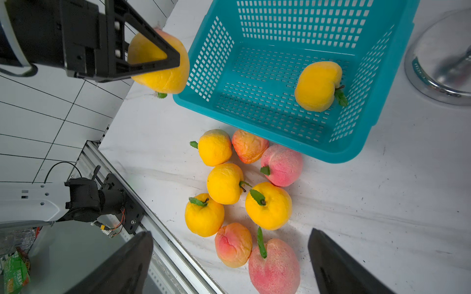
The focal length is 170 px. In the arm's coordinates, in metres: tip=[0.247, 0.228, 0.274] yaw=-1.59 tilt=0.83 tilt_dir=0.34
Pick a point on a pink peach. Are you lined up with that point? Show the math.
Pink peach: at (233, 240)
Spot straight below the gripper: (273, 216)
Offset right in the image ≈ -0.070 m
Offset up in the image ≈ -0.039 m
Image right, in the arm's axes = (cos(yaw), sin(yaw)) = (cos(-1.59), sin(-1.59)) = (-0.019, -1.000)
Image up, in the arm's axes = (-sin(yaw), cos(yaw)) = (1.000, -0.019)
Move = offset right × image right + offset up × image up = -0.070 × (-0.019, -1.000) + (-0.039) × (1.000, -0.019) = (-0.038, 0.071) m
New position = tip + move = (0.247, 0.228) + (-0.038, 0.071) = (0.209, 0.299) m
Length of the move = √((-0.038)² + 0.071²) = 0.081 m
Lined up (within 0.02 m)? 0.081 ≥ 0.02, so no
